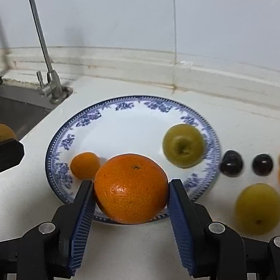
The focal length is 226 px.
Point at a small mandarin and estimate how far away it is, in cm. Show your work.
Pixel: (85, 164)
Edge pixels: (78, 179), (91, 152)
Apparent size = √((91 − 78)² + (179 − 152)²) = 30 px
True size ≈ 3.5 cm
Depth = focal length × true size / apparent size = 226 × 3.5 / 30 = 26.4 cm
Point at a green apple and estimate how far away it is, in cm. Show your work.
Pixel: (181, 145)
Edge pixels: (184, 123), (184, 168)
Apparent size = 168 − 123 = 45 px
True size ≈ 4.9 cm
Depth = focal length × true size / apparent size = 226 × 4.9 / 45 = 24.6 cm
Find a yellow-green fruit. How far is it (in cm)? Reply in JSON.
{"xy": [258, 208], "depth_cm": 16.4}
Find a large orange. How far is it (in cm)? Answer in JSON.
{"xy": [131, 187], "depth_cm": 10.8}
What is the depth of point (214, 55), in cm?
34.8
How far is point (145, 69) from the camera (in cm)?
41.3
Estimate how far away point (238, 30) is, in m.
0.301
